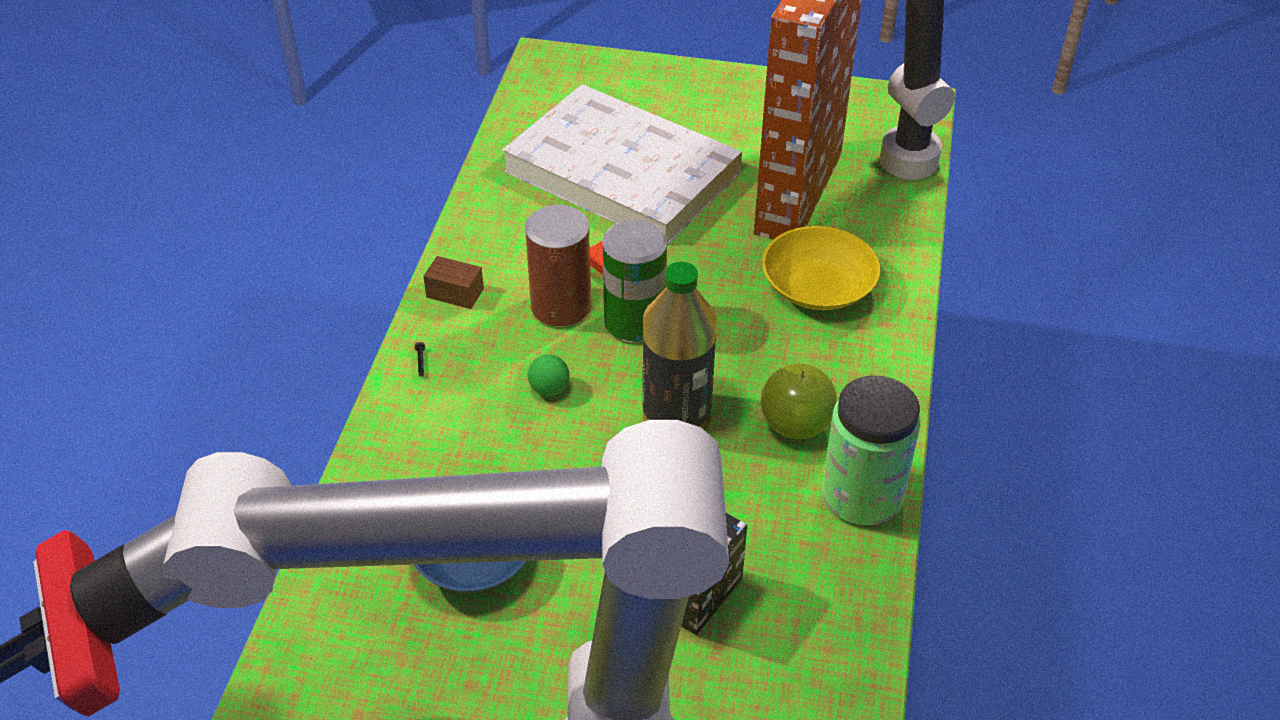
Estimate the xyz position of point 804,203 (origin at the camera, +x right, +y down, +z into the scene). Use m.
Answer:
(0.184, -0.175, 1.600)

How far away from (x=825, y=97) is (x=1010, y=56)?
5.350ft

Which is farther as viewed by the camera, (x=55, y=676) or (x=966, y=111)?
(x=966, y=111)

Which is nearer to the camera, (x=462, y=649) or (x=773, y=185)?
(x=462, y=649)

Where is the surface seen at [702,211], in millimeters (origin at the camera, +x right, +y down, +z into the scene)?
(73, -173, 1671)

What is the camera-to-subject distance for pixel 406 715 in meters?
1.218

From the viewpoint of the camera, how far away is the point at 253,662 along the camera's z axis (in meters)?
1.253

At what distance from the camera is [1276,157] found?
9.159 ft

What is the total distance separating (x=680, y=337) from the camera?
132.6 cm

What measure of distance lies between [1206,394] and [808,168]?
3.696 feet

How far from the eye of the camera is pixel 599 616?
1014 millimetres

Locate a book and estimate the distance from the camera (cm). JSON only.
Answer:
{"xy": [622, 161], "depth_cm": 168.1}

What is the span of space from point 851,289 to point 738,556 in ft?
1.369

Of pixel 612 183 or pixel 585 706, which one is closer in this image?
pixel 585 706

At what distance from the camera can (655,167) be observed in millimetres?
1673

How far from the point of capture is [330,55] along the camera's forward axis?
9.899ft

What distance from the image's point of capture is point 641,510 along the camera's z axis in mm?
888

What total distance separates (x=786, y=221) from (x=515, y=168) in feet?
1.100
